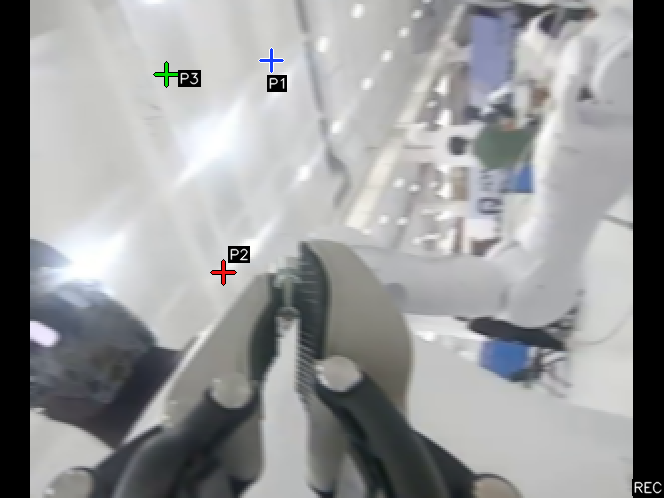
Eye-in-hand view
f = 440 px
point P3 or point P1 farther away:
point P1
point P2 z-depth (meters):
4.47
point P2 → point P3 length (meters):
1.97
